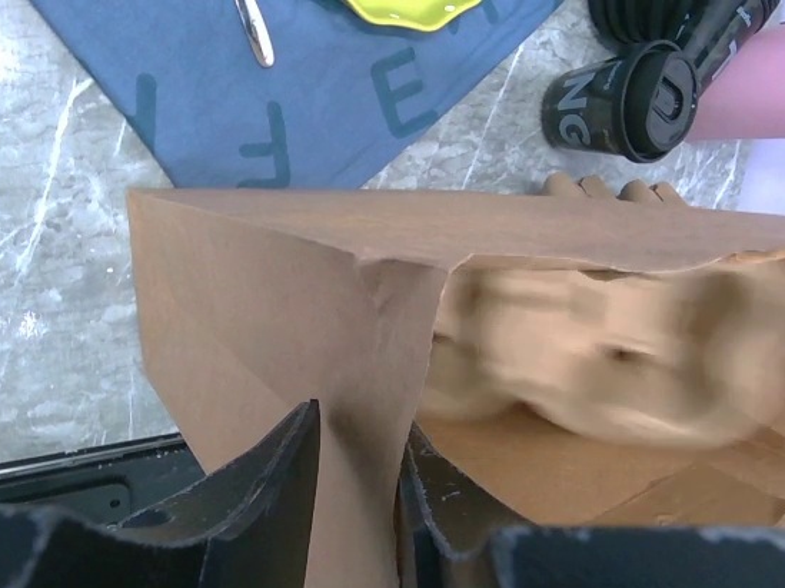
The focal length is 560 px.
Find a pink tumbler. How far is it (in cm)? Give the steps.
Position in the image: (771, 92)
Edges: (759, 33), (761, 137)
Span in the image = √((761 − 759)² + (137 − 33)²) = 104 px
Actual span ≈ 9.5 cm
Depth = focal length × actual span ÷ span in the image = 560 × 9.5 ÷ 104 = 51.2 cm
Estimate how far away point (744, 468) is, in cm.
25.7
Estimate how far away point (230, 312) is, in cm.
19.7
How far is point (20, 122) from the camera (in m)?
0.302
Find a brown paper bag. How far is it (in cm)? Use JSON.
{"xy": [282, 299], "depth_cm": 15.7}
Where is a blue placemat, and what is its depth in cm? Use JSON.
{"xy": [352, 89], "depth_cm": 39.4}
